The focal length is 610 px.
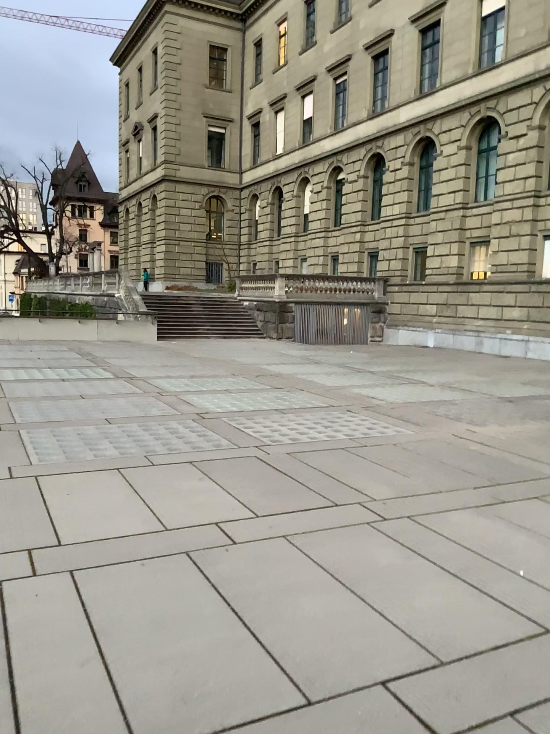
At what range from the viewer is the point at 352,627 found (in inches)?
126

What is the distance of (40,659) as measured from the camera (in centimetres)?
279

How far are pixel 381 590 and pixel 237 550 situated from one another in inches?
39.8

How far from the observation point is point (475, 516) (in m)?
4.96

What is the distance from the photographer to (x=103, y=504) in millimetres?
4723

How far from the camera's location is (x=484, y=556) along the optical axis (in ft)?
13.8

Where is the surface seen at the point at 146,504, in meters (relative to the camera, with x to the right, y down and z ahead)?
(-1.01, 1.15, 4.80)

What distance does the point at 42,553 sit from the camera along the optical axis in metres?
3.92

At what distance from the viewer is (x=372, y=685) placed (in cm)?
273

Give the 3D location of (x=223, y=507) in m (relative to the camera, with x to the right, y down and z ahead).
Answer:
(-0.40, 1.19, 4.88)

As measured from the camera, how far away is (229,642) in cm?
302

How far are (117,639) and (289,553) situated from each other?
4.64ft

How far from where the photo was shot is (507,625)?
332cm

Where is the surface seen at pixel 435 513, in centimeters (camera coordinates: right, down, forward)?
(133, 127, 499)
